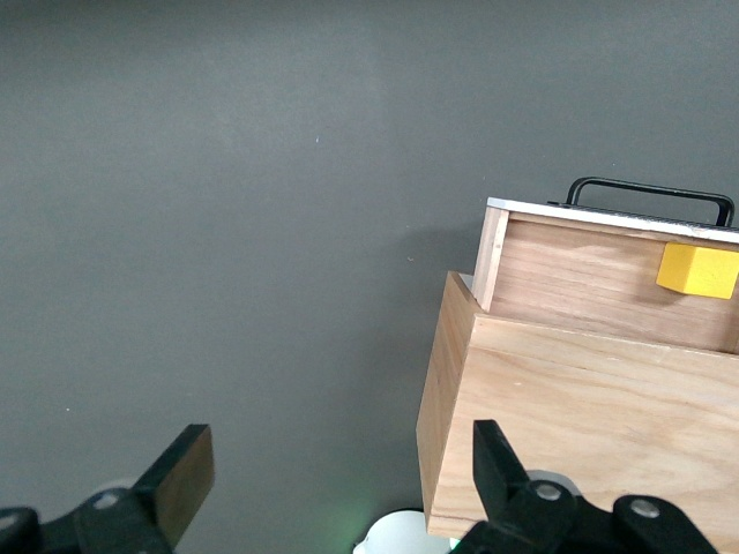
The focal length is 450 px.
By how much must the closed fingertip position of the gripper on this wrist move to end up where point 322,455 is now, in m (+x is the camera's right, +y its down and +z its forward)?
(-0.070, 0.214, 0.546)

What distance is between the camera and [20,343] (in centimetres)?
68.4

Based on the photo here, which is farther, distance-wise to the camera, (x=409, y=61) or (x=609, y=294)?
(x=409, y=61)

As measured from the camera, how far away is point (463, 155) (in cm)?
59.3

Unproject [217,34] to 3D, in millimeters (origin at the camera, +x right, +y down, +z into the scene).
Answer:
(-199, -318, 569)

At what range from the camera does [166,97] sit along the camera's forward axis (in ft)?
1.93

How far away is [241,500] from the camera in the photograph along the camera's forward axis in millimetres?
737

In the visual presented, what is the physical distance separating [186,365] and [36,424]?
28.1 cm

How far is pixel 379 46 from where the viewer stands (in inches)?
22.25

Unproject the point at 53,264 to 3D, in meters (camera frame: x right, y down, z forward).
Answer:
(-0.469, -0.025, 0.652)

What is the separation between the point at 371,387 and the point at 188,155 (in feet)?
1.38

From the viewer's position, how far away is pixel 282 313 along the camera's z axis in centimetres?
65.6

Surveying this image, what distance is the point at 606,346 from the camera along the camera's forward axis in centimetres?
42.7

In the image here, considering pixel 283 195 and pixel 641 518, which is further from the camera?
pixel 283 195

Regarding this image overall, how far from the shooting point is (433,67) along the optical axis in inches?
22.39

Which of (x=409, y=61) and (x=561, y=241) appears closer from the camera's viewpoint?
(x=561, y=241)

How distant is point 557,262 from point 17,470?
0.90m

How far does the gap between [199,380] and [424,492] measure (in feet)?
1.24

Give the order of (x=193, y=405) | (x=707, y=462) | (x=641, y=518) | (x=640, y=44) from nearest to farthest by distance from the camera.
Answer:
1. (x=641, y=518)
2. (x=707, y=462)
3. (x=640, y=44)
4. (x=193, y=405)

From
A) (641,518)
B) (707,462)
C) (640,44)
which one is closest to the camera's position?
(641,518)

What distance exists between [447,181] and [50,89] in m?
0.55

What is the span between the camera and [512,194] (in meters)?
0.60

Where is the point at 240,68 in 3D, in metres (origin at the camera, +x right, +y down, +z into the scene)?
(-0.172, -0.277, 0.578)

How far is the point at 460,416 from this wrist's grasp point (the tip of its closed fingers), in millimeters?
312

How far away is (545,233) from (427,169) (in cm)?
19.2

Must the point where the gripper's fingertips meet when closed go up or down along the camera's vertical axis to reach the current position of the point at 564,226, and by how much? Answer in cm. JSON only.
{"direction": "up", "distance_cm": 12.0}

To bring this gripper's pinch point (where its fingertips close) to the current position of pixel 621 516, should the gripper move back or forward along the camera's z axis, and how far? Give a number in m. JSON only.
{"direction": "back", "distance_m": 0.069}
